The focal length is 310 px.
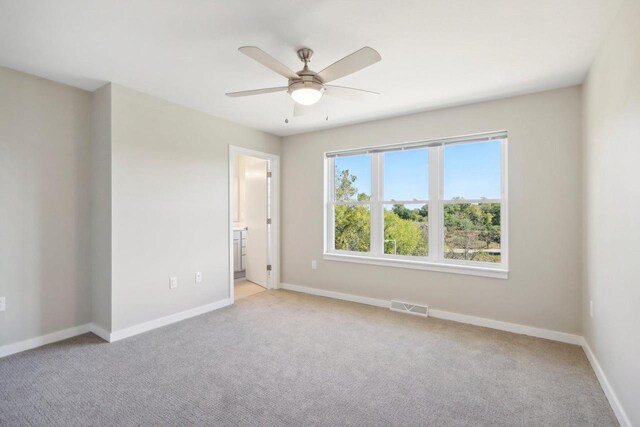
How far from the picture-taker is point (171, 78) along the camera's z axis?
2766 millimetres

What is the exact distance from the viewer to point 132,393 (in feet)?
6.81

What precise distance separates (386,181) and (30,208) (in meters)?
3.71

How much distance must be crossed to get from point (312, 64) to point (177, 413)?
2.62 meters

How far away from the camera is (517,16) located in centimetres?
187

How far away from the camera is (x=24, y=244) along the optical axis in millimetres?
2689

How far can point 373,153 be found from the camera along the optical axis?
4156 millimetres

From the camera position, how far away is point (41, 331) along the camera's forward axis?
2787 mm

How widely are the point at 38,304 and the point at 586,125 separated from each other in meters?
5.07

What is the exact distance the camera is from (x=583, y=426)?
5.86 feet

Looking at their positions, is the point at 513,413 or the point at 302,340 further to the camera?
the point at 302,340

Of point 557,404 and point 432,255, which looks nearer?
point 557,404

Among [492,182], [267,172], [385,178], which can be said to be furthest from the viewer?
[267,172]

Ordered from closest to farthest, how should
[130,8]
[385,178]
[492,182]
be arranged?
[130,8] → [492,182] → [385,178]

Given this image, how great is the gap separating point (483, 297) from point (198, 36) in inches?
139

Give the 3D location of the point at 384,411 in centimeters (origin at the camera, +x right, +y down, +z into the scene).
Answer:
(40, 122, 191)

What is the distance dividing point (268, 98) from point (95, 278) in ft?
8.20

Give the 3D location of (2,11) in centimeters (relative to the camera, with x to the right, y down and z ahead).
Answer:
(-189, -120, 184)

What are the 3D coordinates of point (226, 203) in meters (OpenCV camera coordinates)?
(-1.21, -0.13, 3.99)

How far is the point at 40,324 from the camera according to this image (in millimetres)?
2783

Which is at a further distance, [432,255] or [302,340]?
[432,255]

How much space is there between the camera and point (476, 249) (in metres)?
3.47

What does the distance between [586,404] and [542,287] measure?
1.24 m
